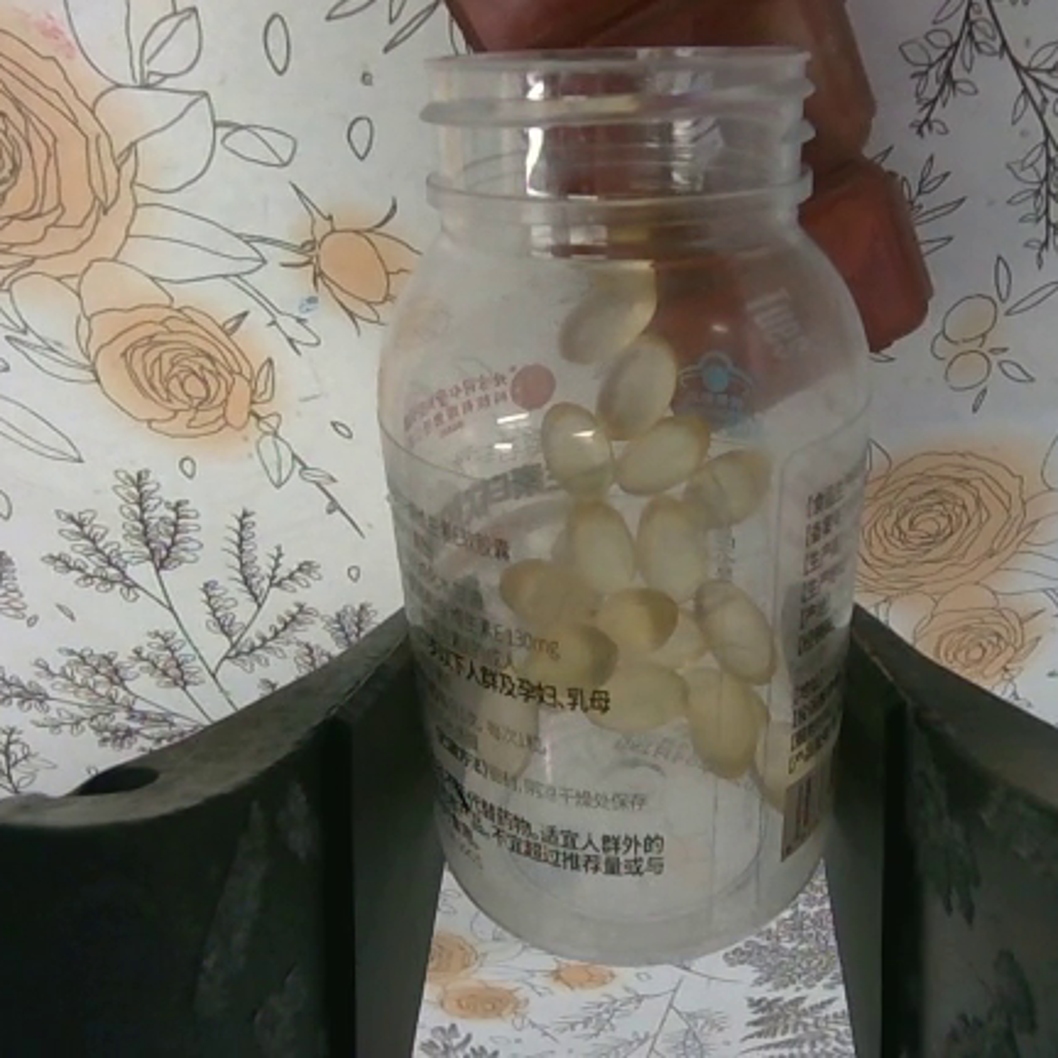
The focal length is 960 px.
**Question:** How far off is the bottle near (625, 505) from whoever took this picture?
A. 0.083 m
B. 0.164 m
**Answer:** A. 0.083 m

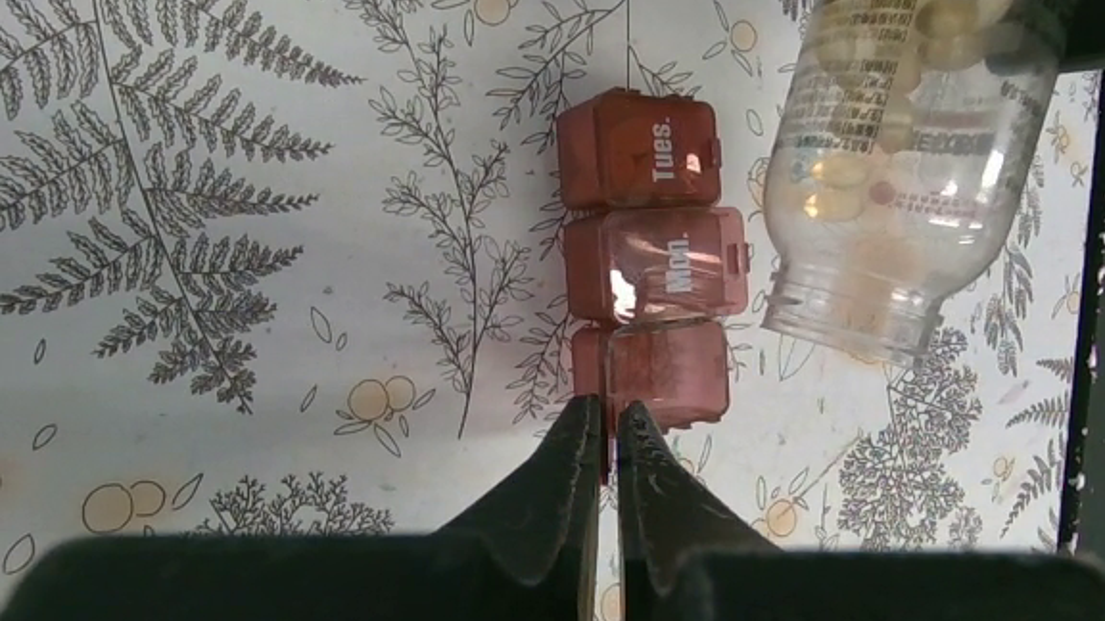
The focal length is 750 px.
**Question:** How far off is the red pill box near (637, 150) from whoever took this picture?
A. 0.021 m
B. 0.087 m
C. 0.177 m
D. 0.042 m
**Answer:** C. 0.177 m

